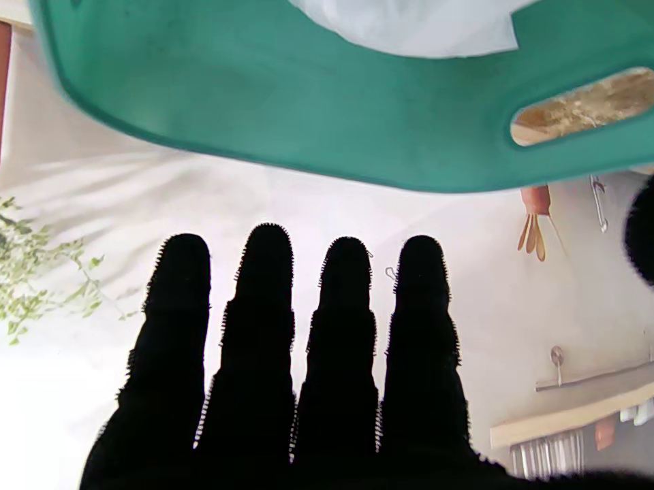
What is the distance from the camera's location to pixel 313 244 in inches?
18.29

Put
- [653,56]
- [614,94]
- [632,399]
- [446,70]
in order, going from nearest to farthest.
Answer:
[653,56], [446,70], [614,94], [632,399]

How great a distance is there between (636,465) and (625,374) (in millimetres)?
171

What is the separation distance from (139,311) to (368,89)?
306mm

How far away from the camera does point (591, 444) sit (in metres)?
0.63

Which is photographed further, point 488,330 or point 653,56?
point 488,330

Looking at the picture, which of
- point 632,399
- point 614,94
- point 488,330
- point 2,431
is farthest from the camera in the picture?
point 632,399

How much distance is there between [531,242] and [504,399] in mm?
261

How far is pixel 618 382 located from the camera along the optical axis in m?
0.68

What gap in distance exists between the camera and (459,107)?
0.25 meters

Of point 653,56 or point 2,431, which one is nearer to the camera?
point 653,56

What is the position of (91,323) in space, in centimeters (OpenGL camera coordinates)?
(-22.4, -7.5, -35.5)

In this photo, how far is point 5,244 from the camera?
1.080 ft

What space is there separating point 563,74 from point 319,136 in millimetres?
143

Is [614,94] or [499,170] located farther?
[614,94]

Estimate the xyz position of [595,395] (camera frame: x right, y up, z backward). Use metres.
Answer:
(0.477, -0.266, -0.651)

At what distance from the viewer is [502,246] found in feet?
1.96

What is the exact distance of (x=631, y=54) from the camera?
0.602ft

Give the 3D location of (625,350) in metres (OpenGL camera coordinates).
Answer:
(0.578, -0.204, -0.709)

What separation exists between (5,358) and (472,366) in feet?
1.78

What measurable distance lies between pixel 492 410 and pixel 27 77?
685 mm

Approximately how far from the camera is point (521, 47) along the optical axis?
0.21 meters

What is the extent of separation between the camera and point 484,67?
0.23 m
